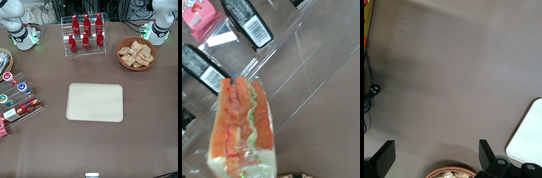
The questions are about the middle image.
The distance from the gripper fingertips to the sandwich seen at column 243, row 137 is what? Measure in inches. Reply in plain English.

Straight-line range from the fingertips to the sandwich seen at column 243, row 137: 1.6 in.

